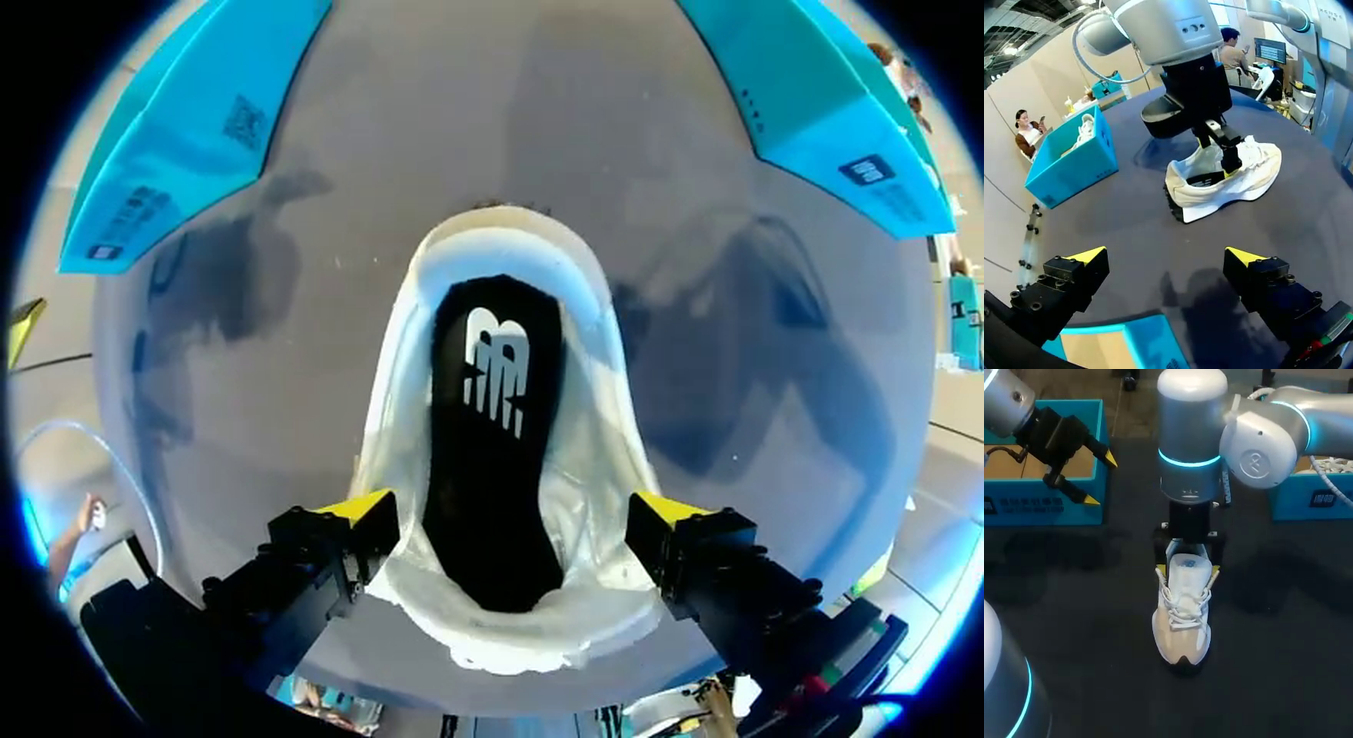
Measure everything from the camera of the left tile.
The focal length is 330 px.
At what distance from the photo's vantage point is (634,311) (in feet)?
0.607

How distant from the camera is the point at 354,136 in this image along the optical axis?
163mm

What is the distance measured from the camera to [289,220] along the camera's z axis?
0.563ft

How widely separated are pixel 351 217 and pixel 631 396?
0.703ft

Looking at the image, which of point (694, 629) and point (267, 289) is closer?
point (267, 289)

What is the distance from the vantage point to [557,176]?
172mm

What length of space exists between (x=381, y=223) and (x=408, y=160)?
0.047m

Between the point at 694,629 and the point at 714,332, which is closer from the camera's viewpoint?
the point at 714,332

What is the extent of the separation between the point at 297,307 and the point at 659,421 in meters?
0.254

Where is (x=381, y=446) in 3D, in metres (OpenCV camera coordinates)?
(-0.048, 0.025, 0.108)

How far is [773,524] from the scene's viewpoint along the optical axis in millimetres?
213

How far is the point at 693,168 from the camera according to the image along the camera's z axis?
0.169 meters

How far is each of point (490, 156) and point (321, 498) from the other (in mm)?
267

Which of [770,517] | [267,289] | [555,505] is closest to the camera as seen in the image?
[555,505]

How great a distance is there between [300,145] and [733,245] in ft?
1.100

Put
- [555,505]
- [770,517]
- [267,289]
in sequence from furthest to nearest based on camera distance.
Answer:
[770,517] > [267,289] > [555,505]

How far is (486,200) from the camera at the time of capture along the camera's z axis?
174 mm

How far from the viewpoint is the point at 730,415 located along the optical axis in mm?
196

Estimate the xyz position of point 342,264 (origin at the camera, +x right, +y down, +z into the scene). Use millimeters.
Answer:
(-109, -73, 178)

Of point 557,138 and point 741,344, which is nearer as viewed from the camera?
point 557,138

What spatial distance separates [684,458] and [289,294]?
0.299 meters

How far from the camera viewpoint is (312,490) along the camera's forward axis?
0.660 ft

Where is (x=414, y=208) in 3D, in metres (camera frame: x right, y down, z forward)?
(-0.062, -0.105, 0.174)
